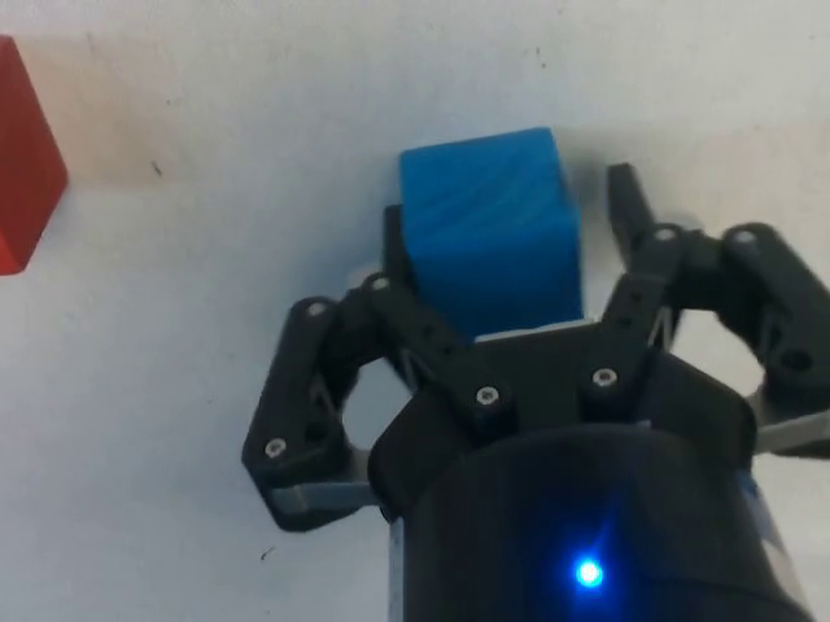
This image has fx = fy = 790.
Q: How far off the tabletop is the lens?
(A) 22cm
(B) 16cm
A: A
